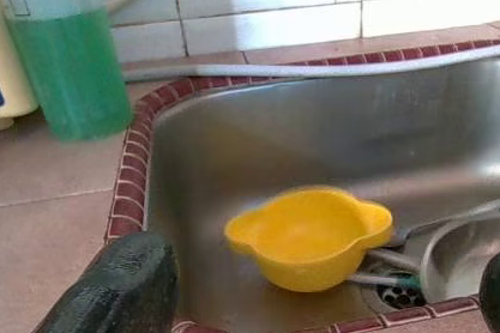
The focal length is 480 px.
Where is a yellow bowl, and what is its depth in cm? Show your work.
Location: (309, 237)
Endpoints: (258, 265), (378, 205)
Size in pixels = sqrt((378 - 258)^2 + (265 - 205)^2) = 134 px
Real size ≈ 11.7 cm
Distance = focal length * real size / size in pixels = 480 * 11.7 / 134 = 41.9 cm
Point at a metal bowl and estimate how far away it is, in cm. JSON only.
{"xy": [461, 249], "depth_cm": 45.9}
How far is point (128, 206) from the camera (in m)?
0.274
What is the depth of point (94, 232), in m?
0.249
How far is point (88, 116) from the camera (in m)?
0.333
